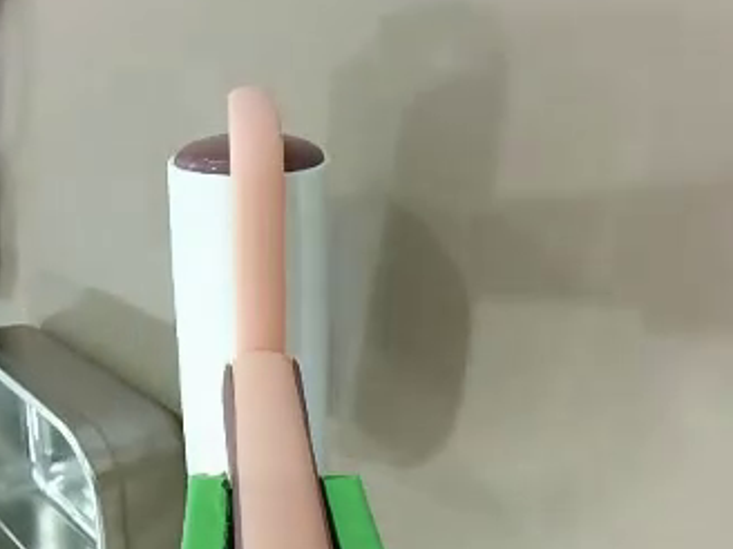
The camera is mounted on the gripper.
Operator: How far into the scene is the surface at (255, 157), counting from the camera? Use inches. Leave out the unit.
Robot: 7.0
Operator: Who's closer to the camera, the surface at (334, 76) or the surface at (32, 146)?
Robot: surface at (334, 76)
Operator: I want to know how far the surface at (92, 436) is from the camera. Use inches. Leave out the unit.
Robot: 12.0
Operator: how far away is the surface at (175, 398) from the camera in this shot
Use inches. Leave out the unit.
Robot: 13.5
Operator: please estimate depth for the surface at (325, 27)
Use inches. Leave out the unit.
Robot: 10.0
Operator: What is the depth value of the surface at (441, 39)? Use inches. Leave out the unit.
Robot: 8.9
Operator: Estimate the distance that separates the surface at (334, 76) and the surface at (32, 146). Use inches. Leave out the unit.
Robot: 8.8
